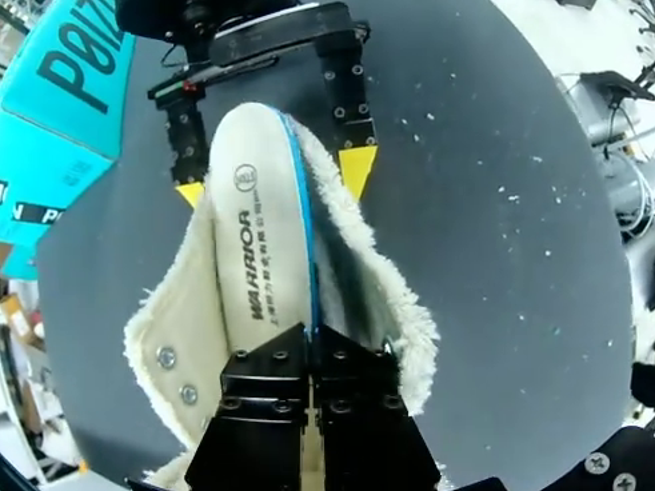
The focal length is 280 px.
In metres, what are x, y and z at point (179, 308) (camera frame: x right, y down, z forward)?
(-0.054, 0.024, 0.092)

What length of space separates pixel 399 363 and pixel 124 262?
0.24 metres

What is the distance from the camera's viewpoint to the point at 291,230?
11.0 centimetres

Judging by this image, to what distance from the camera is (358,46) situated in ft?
0.37

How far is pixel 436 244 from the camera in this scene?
0.16 m

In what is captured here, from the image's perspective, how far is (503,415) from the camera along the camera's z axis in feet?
0.45

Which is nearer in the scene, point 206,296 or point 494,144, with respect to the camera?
point 206,296

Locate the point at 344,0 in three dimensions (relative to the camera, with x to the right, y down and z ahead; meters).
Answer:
(0.021, -0.227, 0.190)

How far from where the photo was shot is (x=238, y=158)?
0.379 feet

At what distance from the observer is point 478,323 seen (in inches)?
5.92

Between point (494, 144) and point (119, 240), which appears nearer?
point (494, 144)

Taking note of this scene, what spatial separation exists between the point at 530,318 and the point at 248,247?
0.17 meters

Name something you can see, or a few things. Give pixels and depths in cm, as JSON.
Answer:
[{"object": "insole", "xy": [255, 220], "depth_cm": 11.3}]

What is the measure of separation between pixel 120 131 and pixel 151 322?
0.26 meters

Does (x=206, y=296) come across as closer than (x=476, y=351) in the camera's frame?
Yes

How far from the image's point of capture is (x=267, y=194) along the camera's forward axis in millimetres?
113

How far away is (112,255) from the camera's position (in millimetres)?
210

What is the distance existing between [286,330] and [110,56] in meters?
0.37
